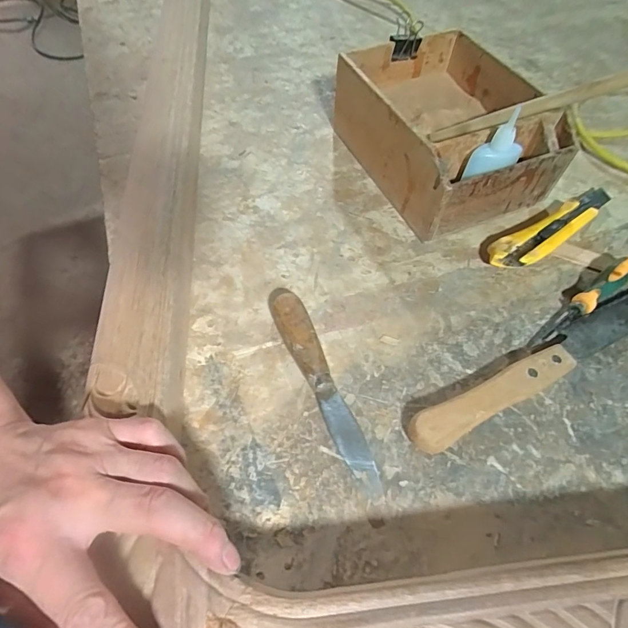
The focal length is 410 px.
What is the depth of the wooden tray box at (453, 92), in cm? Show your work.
Opposite edges: (370, 177), (563, 112)
Actual size across the line of sight ≈ 20.8 cm
Size in the image = √((563 − 370)² + (177 − 112)²) = 204 px
Depth = focal length × actual size / size in the image = 410 × 20.8 / 204 = 41.8 cm
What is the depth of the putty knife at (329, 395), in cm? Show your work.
Opposite edges: (275, 288), (380, 496)
Actual size across the line of sight ≈ 17.2 cm
Size in the image = √((380 − 275)² + (496 − 288)²) = 233 px
Depth = focal length × actual size / size in the image = 410 × 17.2 / 233 = 30.3 cm
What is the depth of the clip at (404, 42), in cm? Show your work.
Opposite edges: (408, 17), (408, 59)
Actual size across the line of sight ≈ 4.4 cm
Size in the image = 59 − 17 = 42 px
Depth = focal length × actual size / size in the image = 410 × 4.4 / 42 = 43.0 cm
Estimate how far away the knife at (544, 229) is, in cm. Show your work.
Opposite edges: (490, 264), (610, 198)
Actual size across the line of sight ≈ 13.3 cm
Size in the image = √((610 − 490)² + (264 − 198)²) = 137 px
Depth = focal length × actual size / size in the image = 410 × 13.3 / 137 = 39.8 cm
